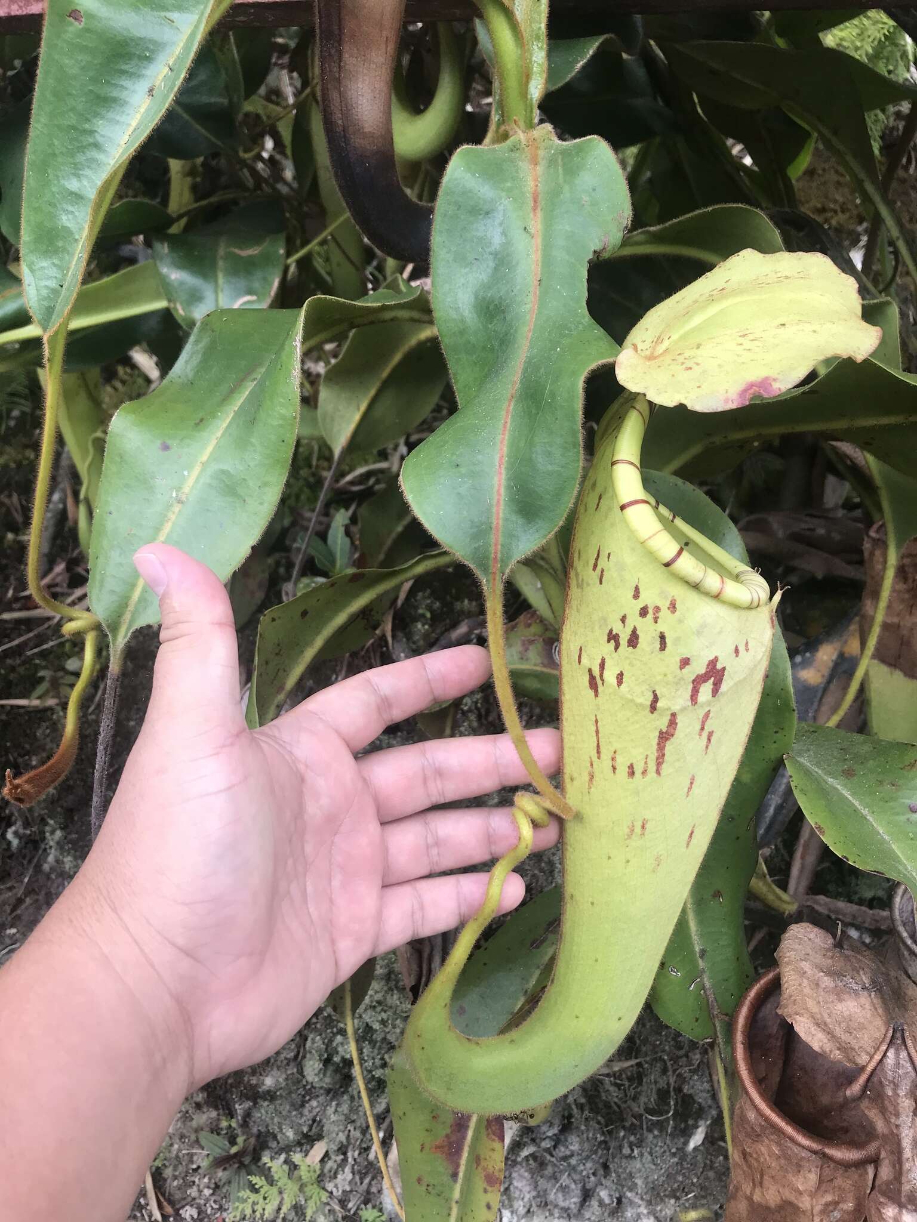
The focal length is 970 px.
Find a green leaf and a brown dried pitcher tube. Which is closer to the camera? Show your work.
Green leaf: at (513, 340), depth: about 33.7 cm
Brown dried pitcher tube: at (767, 1107), depth: about 42.3 cm
Compare the depths: 33.7 < 42.3
Closer to the camera: green leaf
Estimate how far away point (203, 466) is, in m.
0.374
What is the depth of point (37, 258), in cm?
31.0
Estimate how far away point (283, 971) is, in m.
0.428
